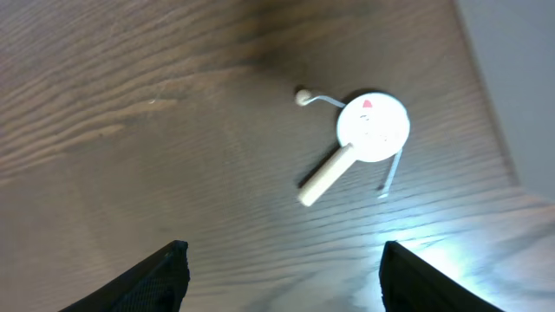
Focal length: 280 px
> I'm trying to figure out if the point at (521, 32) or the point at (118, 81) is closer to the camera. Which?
the point at (521, 32)
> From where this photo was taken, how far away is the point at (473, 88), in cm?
20.0 cm
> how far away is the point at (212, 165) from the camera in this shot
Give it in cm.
25.2 cm
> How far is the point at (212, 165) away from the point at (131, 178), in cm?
8.8 cm
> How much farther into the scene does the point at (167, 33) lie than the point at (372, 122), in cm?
3.2 cm
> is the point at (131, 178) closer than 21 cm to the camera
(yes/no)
no
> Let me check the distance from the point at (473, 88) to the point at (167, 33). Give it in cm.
24.7 cm
